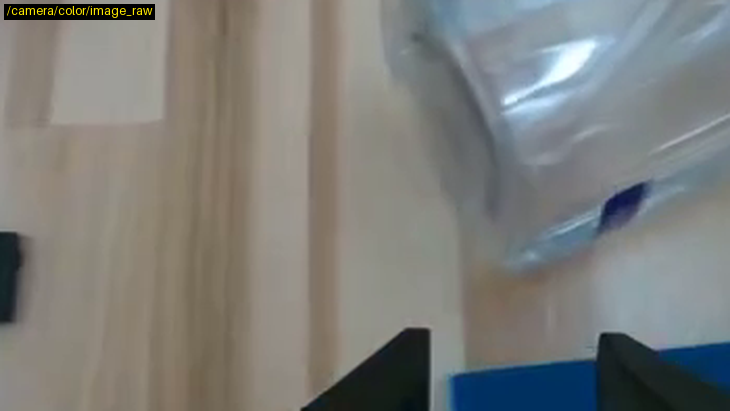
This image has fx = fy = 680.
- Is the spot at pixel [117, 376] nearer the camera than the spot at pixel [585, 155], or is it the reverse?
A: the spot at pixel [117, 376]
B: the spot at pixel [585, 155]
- B: the spot at pixel [585, 155]
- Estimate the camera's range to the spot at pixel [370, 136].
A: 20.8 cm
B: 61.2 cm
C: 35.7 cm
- A: 20.8 cm
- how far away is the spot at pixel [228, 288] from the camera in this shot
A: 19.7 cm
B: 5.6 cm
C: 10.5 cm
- A: 19.7 cm
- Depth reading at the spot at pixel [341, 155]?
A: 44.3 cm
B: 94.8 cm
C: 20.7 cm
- C: 20.7 cm
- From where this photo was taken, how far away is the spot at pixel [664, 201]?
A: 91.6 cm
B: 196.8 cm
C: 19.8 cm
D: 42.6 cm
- C: 19.8 cm
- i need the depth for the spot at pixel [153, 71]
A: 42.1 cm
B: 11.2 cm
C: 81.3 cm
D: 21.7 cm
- D: 21.7 cm
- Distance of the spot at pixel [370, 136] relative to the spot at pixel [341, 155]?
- 1.1 cm.
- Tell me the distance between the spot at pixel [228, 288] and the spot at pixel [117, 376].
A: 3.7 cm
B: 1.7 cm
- A: 3.7 cm
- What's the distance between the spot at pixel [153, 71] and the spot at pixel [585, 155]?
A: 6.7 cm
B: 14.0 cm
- B: 14.0 cm
